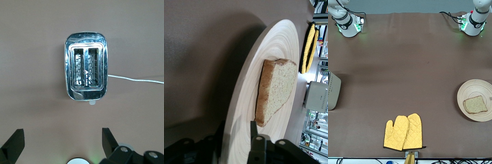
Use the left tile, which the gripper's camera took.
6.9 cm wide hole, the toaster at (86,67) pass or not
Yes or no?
No.
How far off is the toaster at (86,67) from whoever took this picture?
0.484 m from the camera.
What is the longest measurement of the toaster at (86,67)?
Approximately 0.247 m.
